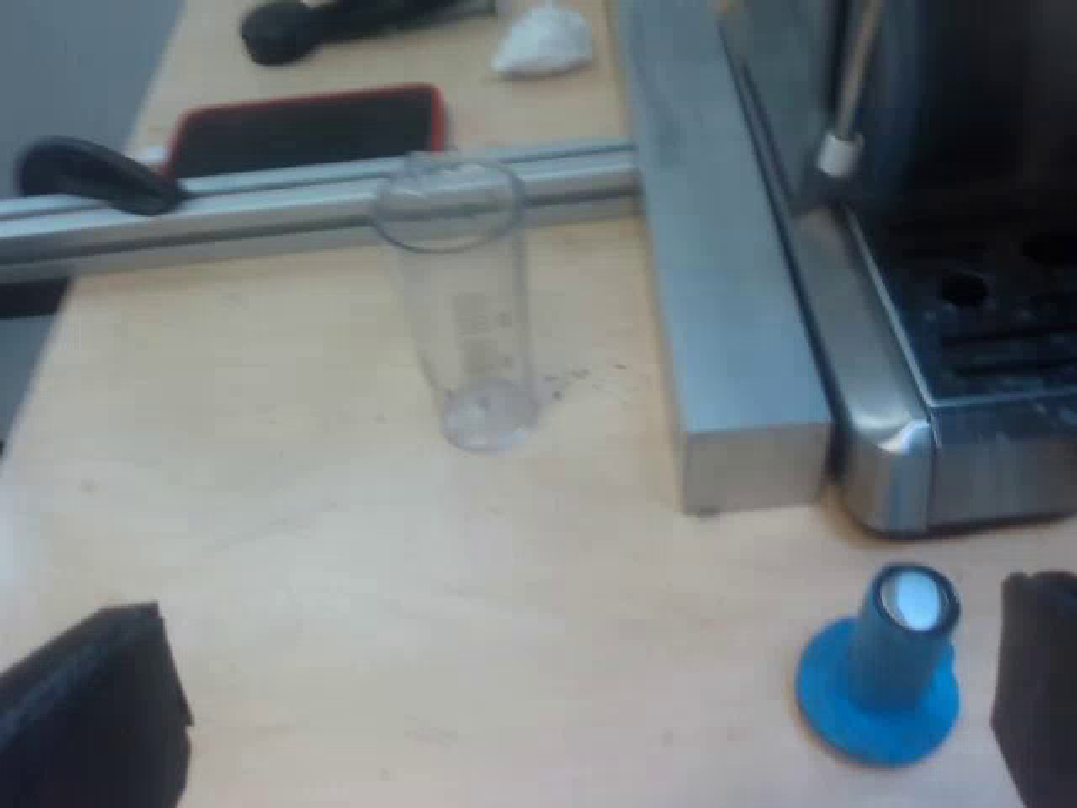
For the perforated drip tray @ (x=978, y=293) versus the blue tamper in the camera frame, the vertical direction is up.
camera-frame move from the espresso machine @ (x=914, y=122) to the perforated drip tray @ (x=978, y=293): 1.9 centimeters to the right, 6.7 centimeters down and 1.3 centimeters back
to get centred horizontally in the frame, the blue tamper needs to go left.
